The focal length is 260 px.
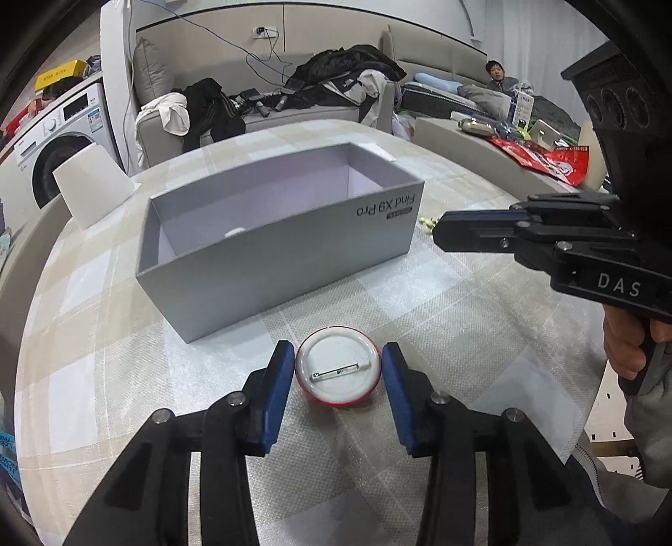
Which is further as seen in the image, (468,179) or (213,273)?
(468,179)

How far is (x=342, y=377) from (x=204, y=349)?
8.9cm

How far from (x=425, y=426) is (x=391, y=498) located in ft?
0.200

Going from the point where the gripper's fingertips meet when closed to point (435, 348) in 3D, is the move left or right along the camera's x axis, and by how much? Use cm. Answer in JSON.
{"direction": "right", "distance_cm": 6.1}

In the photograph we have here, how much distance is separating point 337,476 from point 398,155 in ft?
1.349

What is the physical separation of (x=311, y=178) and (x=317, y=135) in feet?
0.958

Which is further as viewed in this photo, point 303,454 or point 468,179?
point 468,179

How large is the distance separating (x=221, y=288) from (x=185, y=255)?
31 mm

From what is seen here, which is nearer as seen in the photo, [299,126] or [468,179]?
[468,179]

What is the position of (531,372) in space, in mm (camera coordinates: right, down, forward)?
(132, 57, 130)

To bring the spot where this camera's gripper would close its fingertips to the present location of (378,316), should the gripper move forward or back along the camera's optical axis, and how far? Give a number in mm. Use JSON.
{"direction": "forward", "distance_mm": 32}

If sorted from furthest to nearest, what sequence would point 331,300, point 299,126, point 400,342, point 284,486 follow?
point 299,126, point 331,300, point 400,342, point 284,486

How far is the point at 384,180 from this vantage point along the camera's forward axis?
0.632 ft

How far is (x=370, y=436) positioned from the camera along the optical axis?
0.113 meters

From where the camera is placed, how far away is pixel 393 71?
43.53 inches

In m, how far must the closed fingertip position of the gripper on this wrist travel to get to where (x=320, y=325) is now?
0.031

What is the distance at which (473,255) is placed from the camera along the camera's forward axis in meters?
0.207

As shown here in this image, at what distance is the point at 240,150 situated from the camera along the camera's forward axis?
1.286 ft

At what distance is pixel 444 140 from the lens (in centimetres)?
37.8

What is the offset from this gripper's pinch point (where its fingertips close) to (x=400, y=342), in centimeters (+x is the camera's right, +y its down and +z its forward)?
(3.9, -0.1, 2.0)

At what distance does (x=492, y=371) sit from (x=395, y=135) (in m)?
1.646

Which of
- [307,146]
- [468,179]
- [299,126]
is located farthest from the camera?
[299,126]

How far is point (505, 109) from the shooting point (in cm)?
103.2

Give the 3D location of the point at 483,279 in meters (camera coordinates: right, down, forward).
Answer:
(0.119, -0.006, 0.186)

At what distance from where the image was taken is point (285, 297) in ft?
0.545

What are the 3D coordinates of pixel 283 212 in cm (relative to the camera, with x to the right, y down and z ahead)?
(-4.9, -6.9, 22.9)

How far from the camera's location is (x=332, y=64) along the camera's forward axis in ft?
3.369
